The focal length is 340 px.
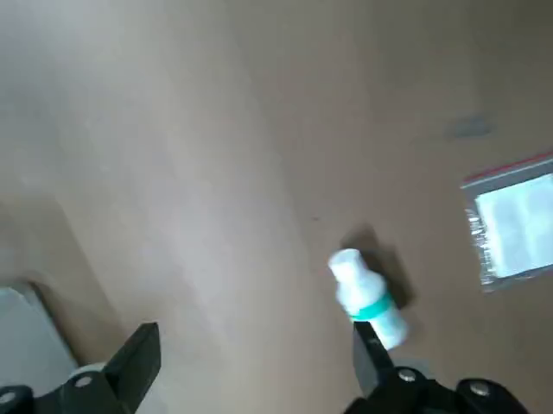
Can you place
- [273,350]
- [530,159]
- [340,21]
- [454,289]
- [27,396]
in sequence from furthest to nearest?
[273,350] → [454,289] → [530,159] → [340,21] → [27,396]

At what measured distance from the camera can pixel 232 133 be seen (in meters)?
0.309

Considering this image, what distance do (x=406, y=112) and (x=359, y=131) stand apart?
43 millimetres

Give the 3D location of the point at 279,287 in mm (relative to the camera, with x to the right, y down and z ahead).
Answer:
(2, 85, 359)

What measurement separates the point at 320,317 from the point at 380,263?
0.297ft

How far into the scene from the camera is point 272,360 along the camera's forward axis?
390 millimetres

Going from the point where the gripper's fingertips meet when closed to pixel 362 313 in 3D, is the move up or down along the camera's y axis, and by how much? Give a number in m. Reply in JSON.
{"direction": "down", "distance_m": 0.044}

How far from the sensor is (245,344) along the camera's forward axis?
0.385m

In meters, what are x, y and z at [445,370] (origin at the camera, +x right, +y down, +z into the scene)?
(0.192, 0.186, 0.380)

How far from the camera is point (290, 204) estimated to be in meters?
0.328

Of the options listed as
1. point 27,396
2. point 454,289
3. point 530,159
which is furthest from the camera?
point 454,289

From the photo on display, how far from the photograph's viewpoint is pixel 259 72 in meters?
0.291

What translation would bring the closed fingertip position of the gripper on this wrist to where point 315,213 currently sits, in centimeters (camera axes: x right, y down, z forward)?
(4.6, -5.0, 17.4)

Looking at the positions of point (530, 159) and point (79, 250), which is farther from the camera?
point (79, 250)

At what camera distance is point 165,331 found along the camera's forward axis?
15.22 inches

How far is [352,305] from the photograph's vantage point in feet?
1.033

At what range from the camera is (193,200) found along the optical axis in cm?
33.3

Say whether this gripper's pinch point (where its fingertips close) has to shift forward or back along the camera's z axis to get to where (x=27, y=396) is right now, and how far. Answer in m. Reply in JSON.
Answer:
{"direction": "back", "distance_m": 0.063}

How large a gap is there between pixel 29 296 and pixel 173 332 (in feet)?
0.531

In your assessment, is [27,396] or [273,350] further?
[273,350]

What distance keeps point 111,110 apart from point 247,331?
0.270 meters

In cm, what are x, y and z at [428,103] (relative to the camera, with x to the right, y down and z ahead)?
(13.2, -9.2, 29.1)

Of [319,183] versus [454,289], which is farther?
[454,289]

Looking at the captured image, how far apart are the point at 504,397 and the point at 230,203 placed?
0.892 feet

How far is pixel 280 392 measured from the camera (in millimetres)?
404

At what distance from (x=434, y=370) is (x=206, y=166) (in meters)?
0.342

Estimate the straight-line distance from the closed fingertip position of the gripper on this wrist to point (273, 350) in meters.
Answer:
0.255
